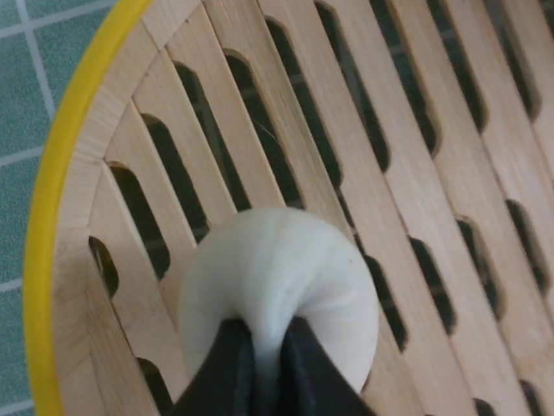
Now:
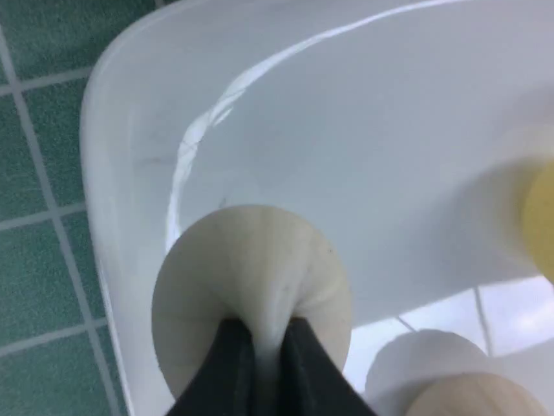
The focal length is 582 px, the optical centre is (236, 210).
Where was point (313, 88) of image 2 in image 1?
out of view
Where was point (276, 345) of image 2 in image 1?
on the gripper
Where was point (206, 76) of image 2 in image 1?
out of view
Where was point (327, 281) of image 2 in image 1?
moved
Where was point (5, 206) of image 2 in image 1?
out of view
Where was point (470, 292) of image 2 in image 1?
out of view
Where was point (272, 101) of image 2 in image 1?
out of view
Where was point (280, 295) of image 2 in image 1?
moved
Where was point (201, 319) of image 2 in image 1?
moved
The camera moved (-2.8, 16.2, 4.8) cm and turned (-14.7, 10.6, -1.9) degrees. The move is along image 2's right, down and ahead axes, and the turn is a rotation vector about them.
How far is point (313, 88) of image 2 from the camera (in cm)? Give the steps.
Same point in image 1: out of view, so can't triangulate
Estimated depth ≈ 18.1 cm
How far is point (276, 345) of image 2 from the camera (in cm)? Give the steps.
Same point in image 1: it moves with the camera, so can't triangulate
Estimated depth ≈ 10.6 cm
